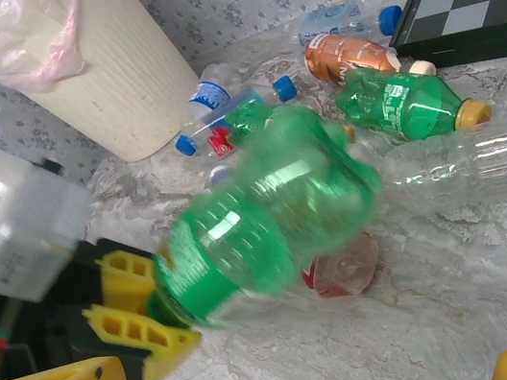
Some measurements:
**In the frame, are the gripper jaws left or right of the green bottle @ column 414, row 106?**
Left.

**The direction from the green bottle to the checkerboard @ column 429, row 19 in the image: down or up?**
Up.

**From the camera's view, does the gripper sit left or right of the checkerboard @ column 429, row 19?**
Left.

